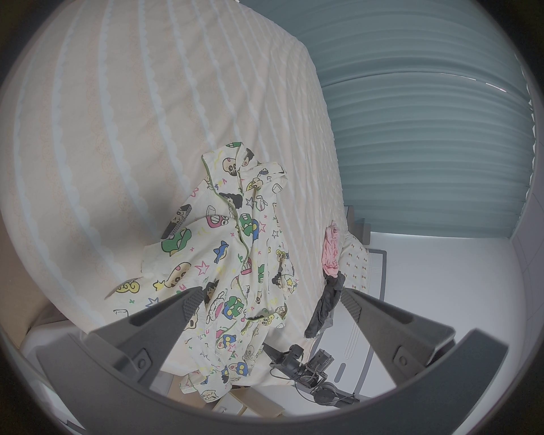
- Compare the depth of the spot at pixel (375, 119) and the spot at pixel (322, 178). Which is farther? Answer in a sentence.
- It's the spot at pixel (375, 119).
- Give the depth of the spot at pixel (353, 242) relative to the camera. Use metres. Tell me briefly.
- 1.280 m.
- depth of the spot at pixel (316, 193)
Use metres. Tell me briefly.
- Around 0.670 m.
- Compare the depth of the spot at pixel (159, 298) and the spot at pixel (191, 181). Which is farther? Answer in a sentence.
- The spot at pixel (191, 181) is further.
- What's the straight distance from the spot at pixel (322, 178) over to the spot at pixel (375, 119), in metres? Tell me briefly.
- Just about 0.867 m.
